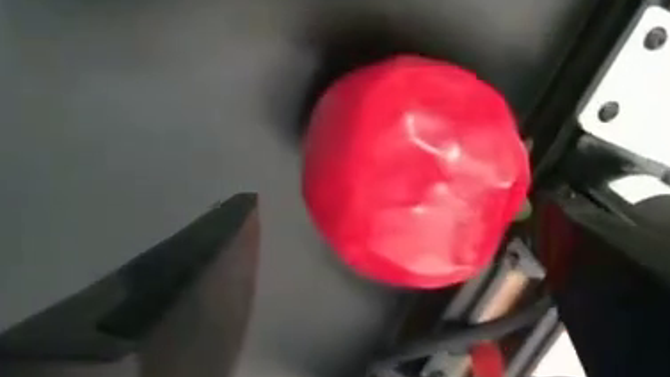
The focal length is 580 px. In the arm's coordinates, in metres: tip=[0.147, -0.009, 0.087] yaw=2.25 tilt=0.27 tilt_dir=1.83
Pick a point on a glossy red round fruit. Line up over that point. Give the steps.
Glossy red round fruit: pixel (416, 175)
Where the gripper would land: (318, 52)
Error right in the picture ≈ 0.017 m
Error up in the picture ≈ -0.016 m
Picture right, in the arm's axes = (cos(yaw), sin(yaw)) = (cos(2.25), sin(2.25)) = (-0.628, 0.778)
Picture up, in the arm's axes = (-sin(yaw), cos(yaw)) = (-0.778, -0.628)
Move = error right × picture right + error up × picture up = 0.017 × (-0.628, 0.778) + (-0.016) × (-0.778, -0.628) = (0.002, 0.023) m
Target = tip + move = (0.147, -0.009) + (0.002, 0.023) = (0.149, 0.014) m
Length of the move = √(0.002² + 0.023²) = 0.023 m
Lined up already (within 0.02 m)? 0.023 ≥ 0.02, so no
